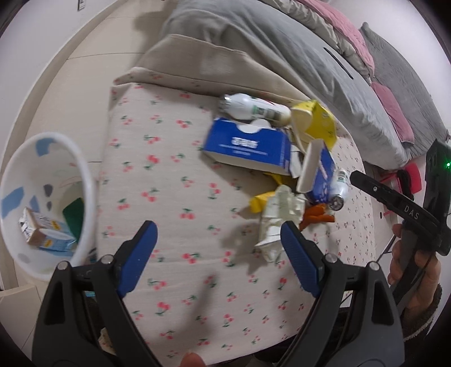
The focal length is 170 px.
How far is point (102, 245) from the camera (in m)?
0.132
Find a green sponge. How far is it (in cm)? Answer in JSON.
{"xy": [72, 213], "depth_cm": 23.7}
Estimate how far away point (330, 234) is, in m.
0.245
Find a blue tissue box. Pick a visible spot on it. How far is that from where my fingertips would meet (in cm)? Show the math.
Where the fingertips would meet: pixel (218, 223), depth ≈ 13.1 cm
Blue tissue box: pixel (248, 145), depth ≈ 19.0 cm
Forward = object depth - fingertip depth = 19.0 - 13.1 = 5.9 cm
Right of the fingertips ≈ 3.3 cm
Down from the fingertips ≈ -7.1 cm
Total distance = sqrt(forward^2 + right^2 + down^2) = sqrt(5.9^2 + 3.3^2 + (-7.1)^2) = 9.8 cm
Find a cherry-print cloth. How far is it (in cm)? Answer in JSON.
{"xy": [207, 294], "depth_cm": 15.3}
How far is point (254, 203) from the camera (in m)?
0.189
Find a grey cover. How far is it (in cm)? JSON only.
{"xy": [303, 54], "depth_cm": 20.7}
